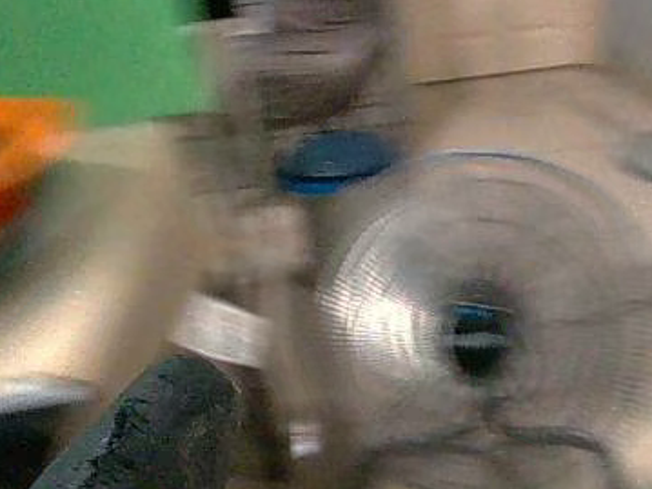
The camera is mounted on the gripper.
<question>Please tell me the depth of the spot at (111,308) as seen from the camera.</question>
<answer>39.7cm</answer>
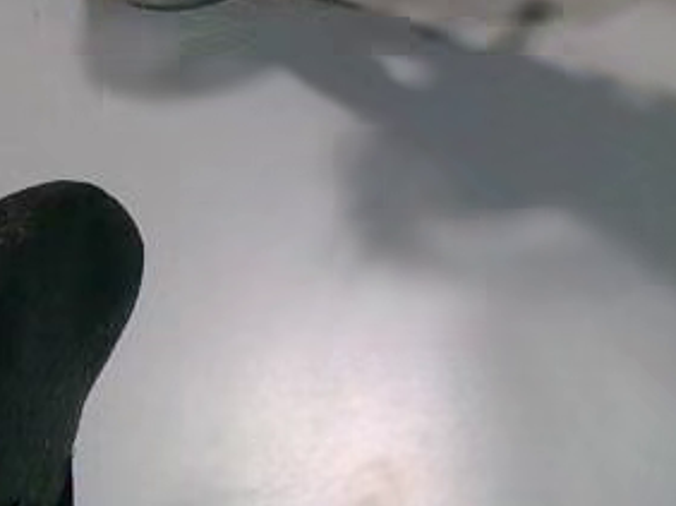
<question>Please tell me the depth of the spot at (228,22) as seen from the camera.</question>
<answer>34.2cm</answer>
